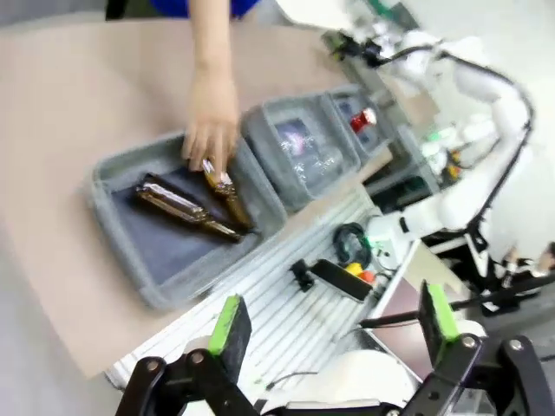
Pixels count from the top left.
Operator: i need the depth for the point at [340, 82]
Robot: Approximately 110.3 cm.
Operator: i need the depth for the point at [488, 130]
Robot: Approximately 164.3 cm.
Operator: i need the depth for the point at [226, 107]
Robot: Approximately 48.8 cm.
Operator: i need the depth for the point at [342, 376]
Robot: Approximately 34.6 cm.
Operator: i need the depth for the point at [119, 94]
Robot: Approximately 49.7 cm.
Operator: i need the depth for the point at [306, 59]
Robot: Approximately 99.3 cm.
